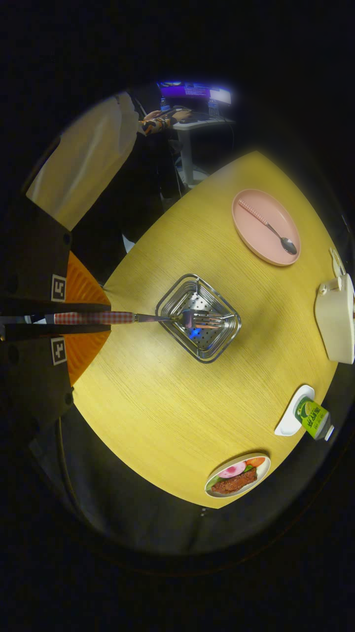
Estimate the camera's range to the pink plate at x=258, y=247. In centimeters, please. 25.3 centimetres.
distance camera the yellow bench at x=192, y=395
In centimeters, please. 27.8 centimetres.
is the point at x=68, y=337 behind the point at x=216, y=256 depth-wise No.
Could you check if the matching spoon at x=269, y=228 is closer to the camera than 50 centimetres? Yes.
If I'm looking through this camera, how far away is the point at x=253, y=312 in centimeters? 26.3 centimetres.
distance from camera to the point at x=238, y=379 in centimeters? 26.5 centimetres.
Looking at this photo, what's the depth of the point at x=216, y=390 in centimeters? 27.1 centimetres.
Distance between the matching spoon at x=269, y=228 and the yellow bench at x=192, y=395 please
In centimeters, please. 40.1 centimetres.
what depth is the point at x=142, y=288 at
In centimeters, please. 29.6 centimetres.
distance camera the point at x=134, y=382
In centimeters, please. 29.4 centimetres.
